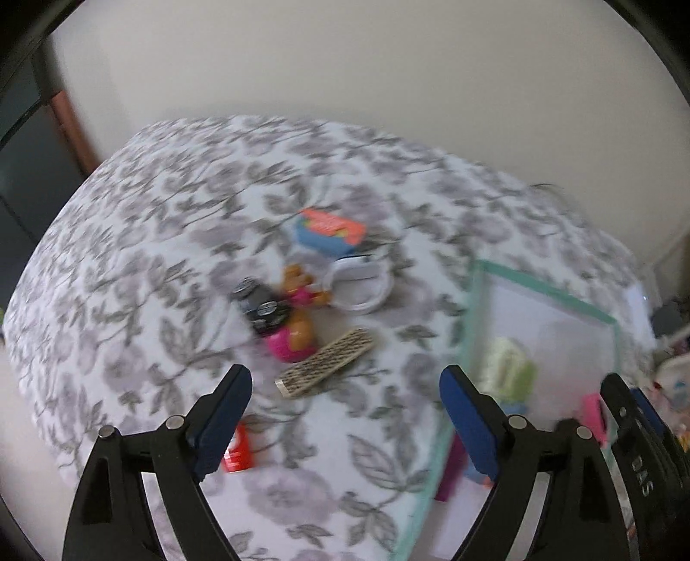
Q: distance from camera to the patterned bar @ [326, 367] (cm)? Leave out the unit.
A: 20.0
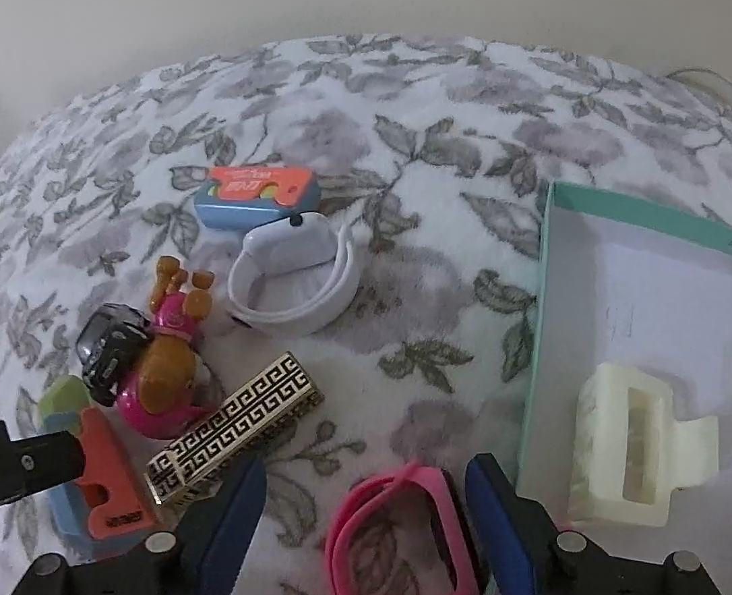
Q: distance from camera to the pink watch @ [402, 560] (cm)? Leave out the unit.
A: 12.3
